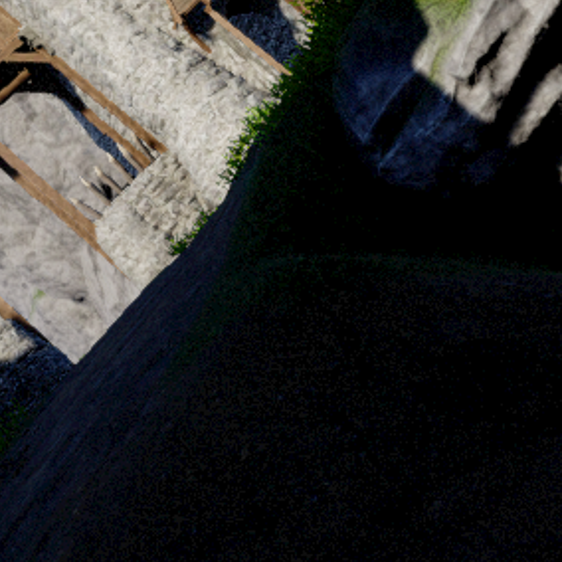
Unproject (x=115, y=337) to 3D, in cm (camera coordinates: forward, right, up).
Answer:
(1355, -356, -112)

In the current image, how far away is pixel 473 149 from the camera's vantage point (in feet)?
22.0

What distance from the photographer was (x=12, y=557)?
6283 millimetres

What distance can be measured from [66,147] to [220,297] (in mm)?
45860

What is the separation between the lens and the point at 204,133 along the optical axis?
1932 cm

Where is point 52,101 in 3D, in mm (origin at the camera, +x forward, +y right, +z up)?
(27326, -10631, 8248)

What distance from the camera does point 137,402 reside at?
6.73 metres

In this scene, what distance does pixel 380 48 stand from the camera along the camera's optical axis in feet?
22.3

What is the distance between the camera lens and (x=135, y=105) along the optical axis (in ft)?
66.1

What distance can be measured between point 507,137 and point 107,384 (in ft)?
20.6

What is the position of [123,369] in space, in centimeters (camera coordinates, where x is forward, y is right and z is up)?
(921, -229, -119)

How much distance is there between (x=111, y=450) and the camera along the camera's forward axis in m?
6.17

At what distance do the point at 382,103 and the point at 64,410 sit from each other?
7.95 meters

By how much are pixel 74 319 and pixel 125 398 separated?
203ft

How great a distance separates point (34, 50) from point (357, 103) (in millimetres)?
19285

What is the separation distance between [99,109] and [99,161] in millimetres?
26217

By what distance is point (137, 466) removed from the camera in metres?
5.36

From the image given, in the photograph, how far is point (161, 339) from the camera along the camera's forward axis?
840 cm
